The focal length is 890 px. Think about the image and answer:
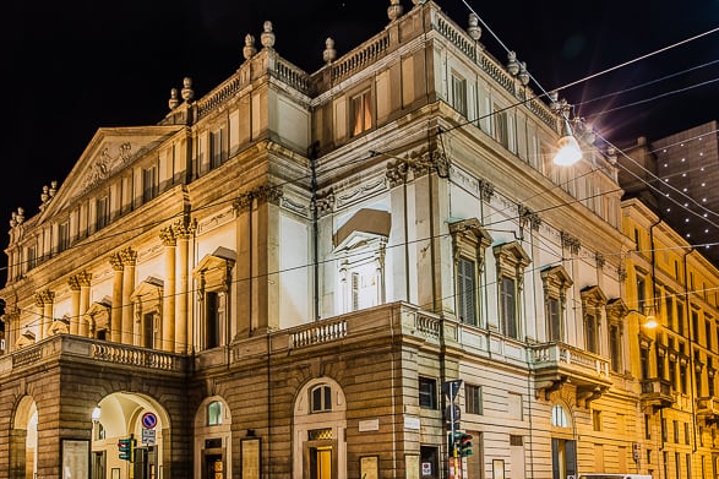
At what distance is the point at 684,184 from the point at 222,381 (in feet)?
157

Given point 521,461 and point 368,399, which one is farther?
point 521,461

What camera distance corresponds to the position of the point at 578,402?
3521cm

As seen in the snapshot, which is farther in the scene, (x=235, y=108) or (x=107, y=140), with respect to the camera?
(x=107, y=140)

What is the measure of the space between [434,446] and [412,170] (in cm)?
937

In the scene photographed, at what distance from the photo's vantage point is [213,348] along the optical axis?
33.2 m

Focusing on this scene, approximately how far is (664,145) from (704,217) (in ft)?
33.3

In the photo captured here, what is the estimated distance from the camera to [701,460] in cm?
5083

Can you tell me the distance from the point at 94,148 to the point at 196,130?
9.37 meters

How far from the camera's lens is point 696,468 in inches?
1952

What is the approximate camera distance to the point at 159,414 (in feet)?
109

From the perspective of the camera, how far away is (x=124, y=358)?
104ft

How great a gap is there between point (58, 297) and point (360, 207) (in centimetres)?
2122

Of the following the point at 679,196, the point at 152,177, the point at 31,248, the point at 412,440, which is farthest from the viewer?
the point at 679,196

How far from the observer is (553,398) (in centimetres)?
3357

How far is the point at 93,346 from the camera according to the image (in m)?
30.8

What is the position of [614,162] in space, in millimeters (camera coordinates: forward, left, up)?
(45859, -12934, 3920)

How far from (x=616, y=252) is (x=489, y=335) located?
1566 centimetres

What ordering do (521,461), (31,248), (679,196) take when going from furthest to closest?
(679,196) > (31,248) > (521,461)

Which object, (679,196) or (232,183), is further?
(679,196)

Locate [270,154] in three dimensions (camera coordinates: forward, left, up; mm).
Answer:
(32863, 3299, 3118)

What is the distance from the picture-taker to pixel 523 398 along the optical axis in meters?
32.2

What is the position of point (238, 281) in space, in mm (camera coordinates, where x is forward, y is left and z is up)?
(33015, 4503, -1545)
